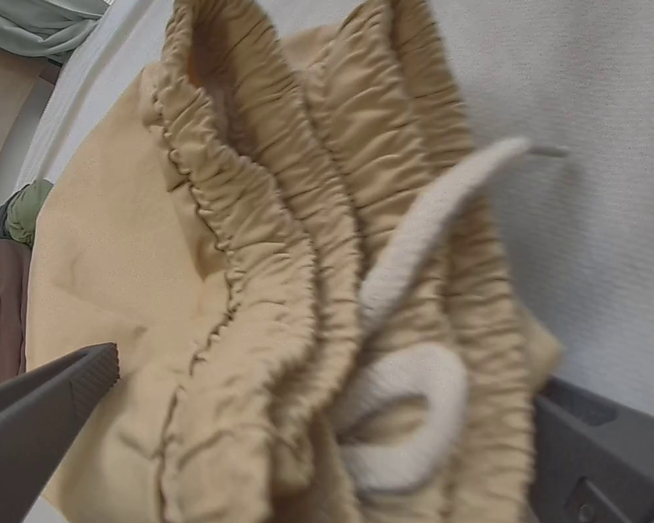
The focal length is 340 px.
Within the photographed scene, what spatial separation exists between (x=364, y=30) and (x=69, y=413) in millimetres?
115

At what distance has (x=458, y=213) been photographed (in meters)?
0.071

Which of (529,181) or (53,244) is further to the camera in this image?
(53,244)

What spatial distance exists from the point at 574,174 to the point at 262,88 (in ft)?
0.272

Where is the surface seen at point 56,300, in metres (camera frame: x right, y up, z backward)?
(-0.115, -0.023, -0.124)

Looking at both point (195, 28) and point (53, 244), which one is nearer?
point (195, 28)

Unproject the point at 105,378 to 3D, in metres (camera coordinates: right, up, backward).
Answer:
(-0.061, -0.036, -0.086)

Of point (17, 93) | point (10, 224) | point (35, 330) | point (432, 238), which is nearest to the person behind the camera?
point (432, 238)

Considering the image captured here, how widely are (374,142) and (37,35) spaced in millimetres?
1396

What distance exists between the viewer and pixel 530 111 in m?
0.081

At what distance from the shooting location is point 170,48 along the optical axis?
68 mm

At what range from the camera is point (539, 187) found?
7.8cm

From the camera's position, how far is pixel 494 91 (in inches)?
3.43

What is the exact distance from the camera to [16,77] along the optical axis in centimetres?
78.0

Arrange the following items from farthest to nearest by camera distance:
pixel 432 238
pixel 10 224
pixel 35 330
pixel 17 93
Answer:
1. pixel 17 93
2. pixel 10 224
3. pixel 35 330
4. pixel 432 238

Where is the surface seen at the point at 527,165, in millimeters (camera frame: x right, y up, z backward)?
(52, 22, -81)

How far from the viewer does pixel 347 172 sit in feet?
0.250

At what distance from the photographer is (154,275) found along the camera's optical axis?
0.117 m

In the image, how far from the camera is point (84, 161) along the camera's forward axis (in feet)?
0.514

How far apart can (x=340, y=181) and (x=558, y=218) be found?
53 millimetres

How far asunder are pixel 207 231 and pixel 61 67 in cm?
150.8

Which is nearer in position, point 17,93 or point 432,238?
point 432,238

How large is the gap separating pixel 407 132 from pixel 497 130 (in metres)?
0.034
